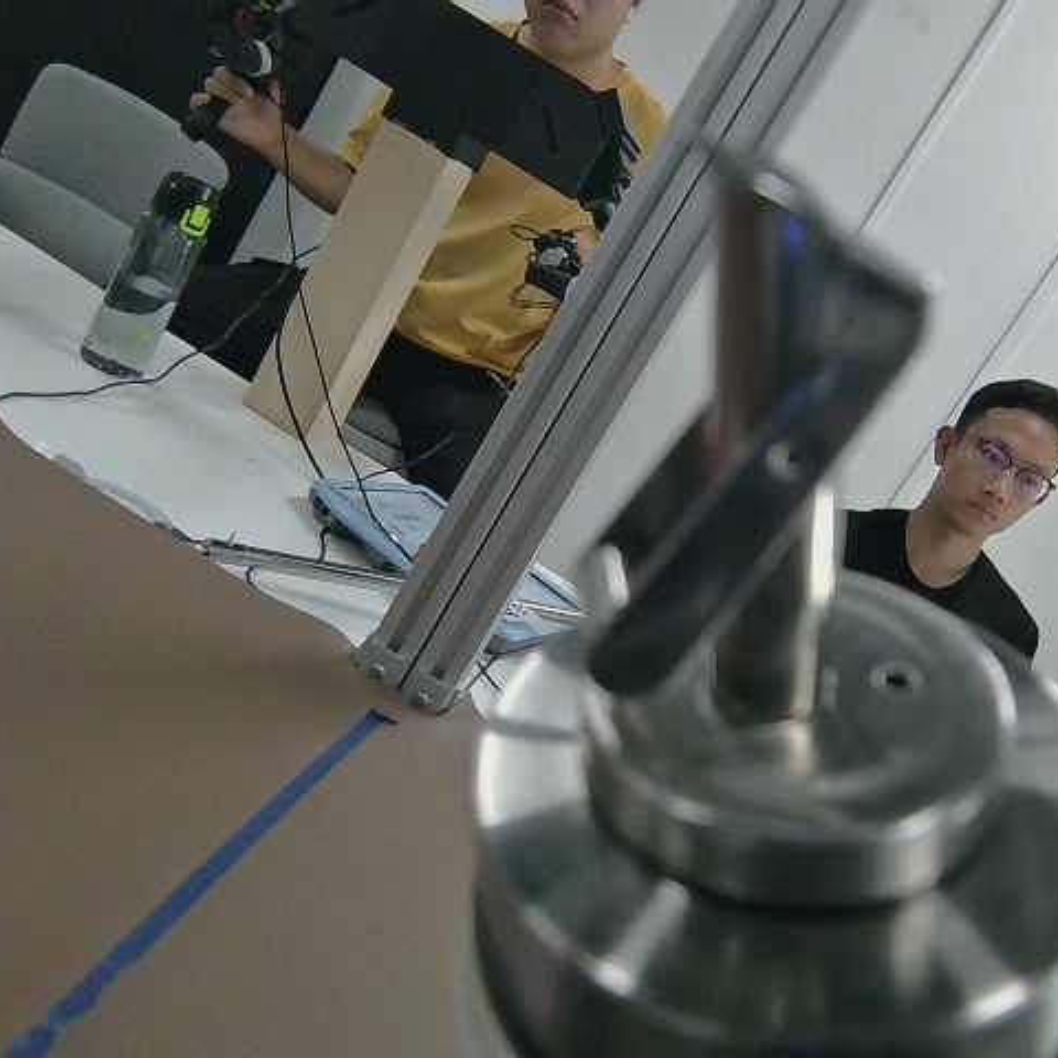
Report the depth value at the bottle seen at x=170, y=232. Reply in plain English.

110.6 centimetres.

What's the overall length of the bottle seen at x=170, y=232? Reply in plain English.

23.6 centimetres.

